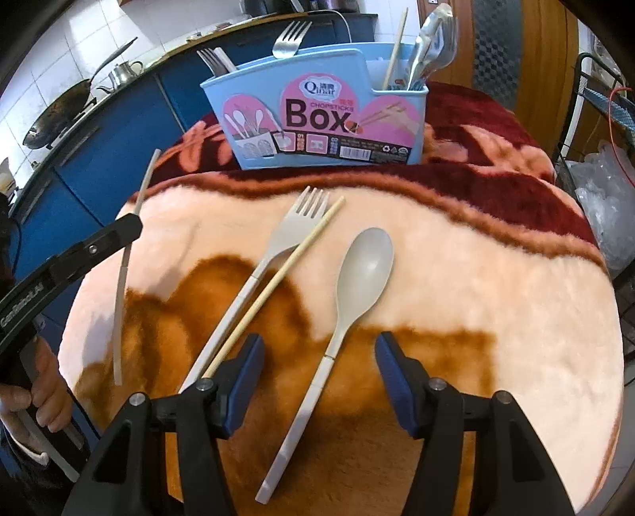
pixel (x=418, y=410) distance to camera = 0.07 meters.
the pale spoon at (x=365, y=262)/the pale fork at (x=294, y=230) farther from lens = The pale fork.
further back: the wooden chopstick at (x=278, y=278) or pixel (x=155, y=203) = Pixel (x=155, y=203).
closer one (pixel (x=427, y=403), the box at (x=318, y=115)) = Pixel (x=427, y=403).
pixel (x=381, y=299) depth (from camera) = 0.13 meters.
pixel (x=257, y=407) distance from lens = 0.11 meters.
